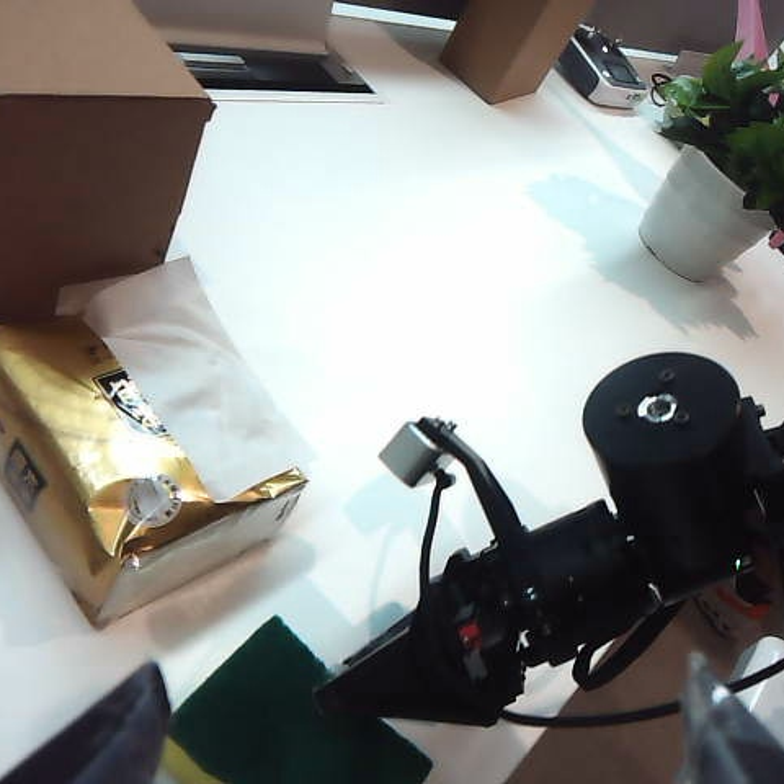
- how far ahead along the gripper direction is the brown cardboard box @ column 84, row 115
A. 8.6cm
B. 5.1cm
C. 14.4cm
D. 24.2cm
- D. 24.2cm
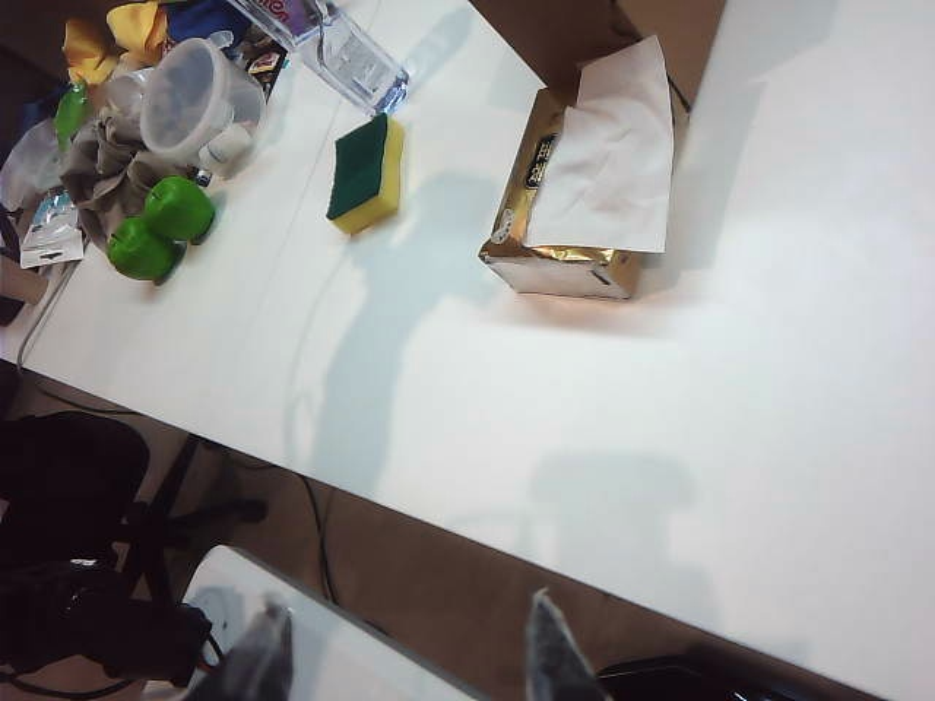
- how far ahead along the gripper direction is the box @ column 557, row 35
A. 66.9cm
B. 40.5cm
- B. 40.5cm
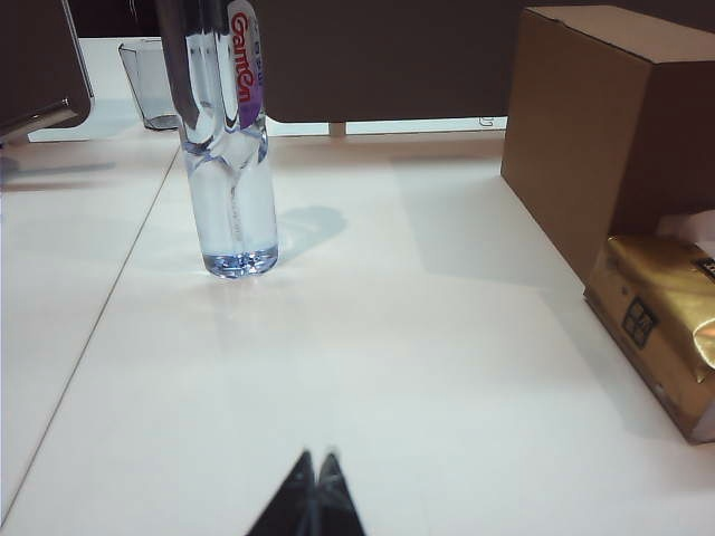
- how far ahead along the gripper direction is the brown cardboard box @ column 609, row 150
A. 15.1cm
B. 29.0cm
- B. 29.0cm
